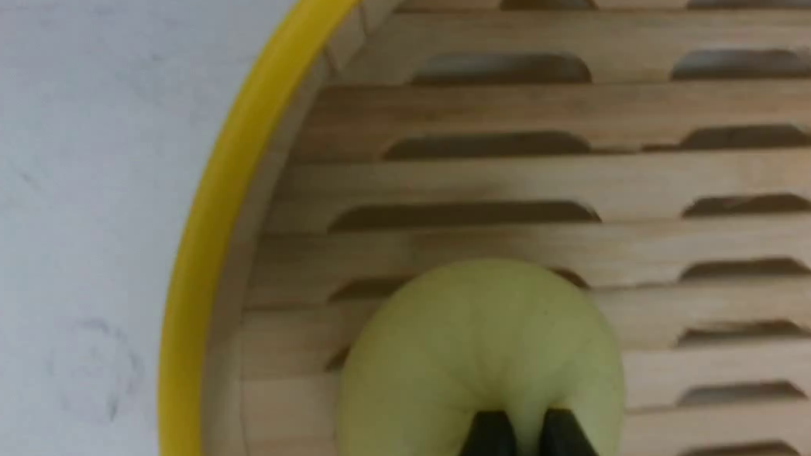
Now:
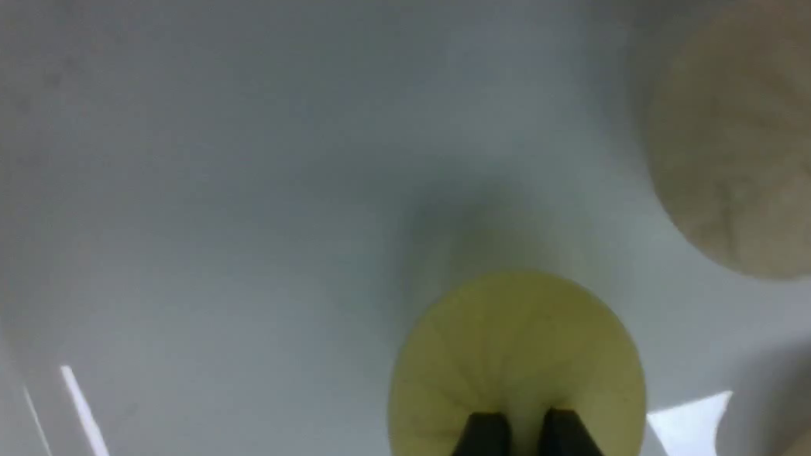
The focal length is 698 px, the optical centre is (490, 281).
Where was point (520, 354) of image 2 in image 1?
moved
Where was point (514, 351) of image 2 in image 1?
moved
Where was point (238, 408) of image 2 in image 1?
out of view
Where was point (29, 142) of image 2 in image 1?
out of view
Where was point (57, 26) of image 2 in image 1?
out of view
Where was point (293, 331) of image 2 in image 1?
out of view
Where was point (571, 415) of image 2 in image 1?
on the gripper
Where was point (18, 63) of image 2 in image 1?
out of view
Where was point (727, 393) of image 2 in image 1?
out of view
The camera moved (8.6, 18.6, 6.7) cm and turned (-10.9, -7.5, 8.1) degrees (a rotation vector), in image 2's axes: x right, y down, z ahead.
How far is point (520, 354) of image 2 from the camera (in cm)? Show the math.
Same point in image 1: it moved, so can't triangulate
Depth by eye ≈ 12.6 cm
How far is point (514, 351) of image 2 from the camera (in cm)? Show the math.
Same point in image 1: it moved, so can't triangulate
Depth by eye ≈ 12.6 cm
